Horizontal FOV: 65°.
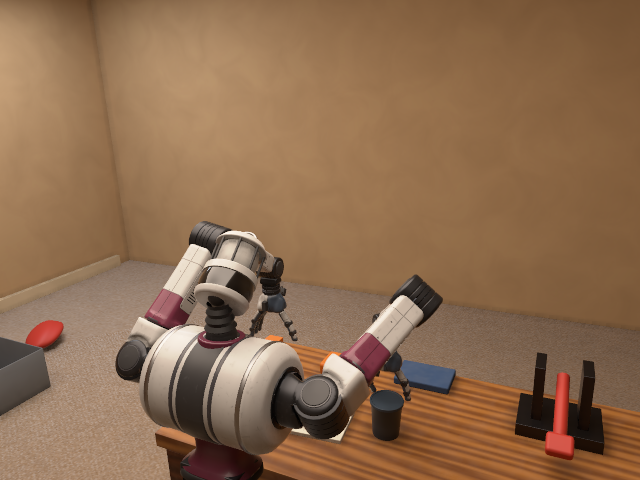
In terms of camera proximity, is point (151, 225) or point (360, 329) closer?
point (360, 329)

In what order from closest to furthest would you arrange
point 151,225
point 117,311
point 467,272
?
point 467,272 < point 117,311 < point 151,225

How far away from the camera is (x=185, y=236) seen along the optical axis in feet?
17.664

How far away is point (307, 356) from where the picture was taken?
2.066 metres

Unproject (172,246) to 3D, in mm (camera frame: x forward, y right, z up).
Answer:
(5504, -1612, -71)

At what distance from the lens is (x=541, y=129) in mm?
3638

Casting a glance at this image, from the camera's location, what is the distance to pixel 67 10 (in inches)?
191.33

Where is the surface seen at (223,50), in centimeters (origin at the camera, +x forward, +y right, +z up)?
(458.2, -87.8, 172.4)

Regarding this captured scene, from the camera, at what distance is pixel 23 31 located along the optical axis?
4.490 m

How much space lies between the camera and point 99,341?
388.9cm

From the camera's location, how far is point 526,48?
3.542m

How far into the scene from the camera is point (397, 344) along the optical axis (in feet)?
3.581

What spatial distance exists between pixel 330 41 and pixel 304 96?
0.500 meters

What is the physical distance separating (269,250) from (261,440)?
3.995 meters

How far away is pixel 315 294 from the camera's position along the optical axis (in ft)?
15.206

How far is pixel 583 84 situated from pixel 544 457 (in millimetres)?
2865

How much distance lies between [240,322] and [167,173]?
2.013m

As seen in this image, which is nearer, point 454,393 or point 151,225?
point 454,393

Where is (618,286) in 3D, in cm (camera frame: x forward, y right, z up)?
(369.8, 219.2, -34.2)

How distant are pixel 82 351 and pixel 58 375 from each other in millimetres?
331

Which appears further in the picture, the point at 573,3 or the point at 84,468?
the point at 573,3

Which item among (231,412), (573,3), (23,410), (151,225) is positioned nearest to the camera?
(231,412)

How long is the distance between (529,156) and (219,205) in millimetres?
2911
